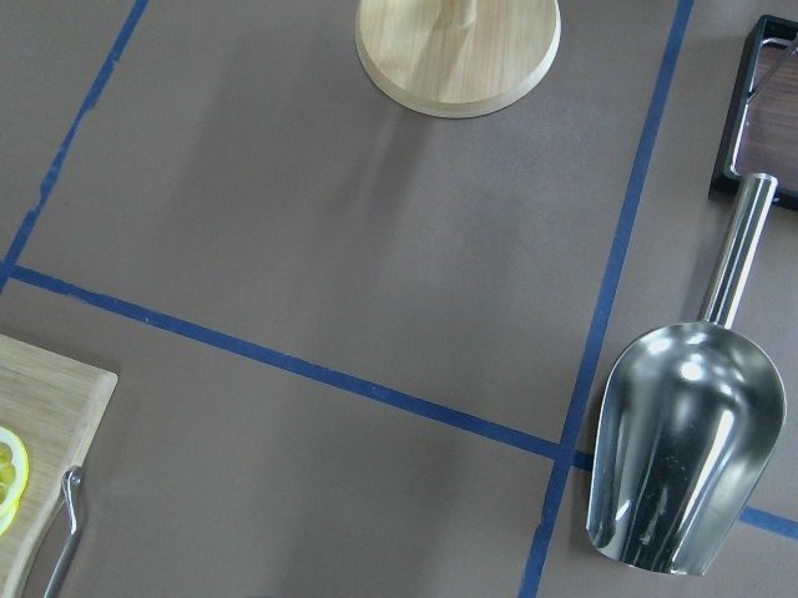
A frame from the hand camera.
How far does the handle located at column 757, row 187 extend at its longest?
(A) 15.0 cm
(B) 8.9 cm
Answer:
B
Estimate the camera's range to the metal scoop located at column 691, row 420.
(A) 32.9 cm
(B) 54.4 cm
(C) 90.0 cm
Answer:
A
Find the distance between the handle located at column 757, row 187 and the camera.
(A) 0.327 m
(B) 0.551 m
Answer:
A
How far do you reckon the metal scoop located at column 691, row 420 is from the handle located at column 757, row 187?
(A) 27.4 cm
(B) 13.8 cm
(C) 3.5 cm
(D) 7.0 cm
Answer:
B
